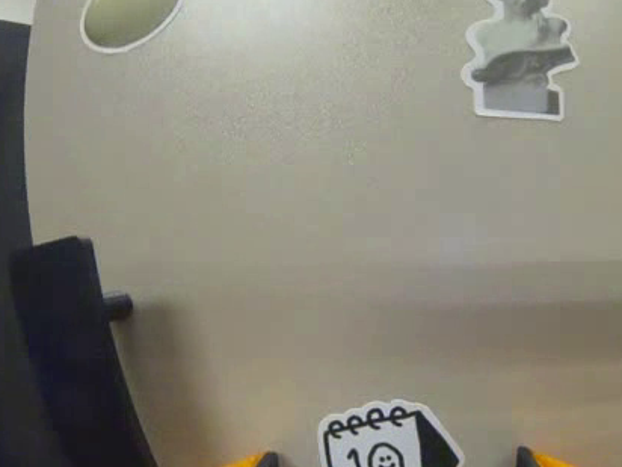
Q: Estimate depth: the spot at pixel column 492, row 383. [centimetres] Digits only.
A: 14.5
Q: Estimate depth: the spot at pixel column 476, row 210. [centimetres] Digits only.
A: 14.8
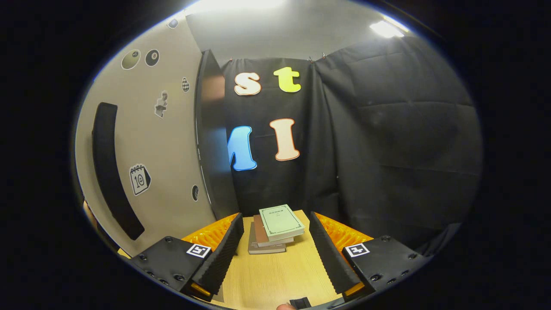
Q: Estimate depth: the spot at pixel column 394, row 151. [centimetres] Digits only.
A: 50.6
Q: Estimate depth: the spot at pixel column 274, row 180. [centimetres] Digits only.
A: 84.4
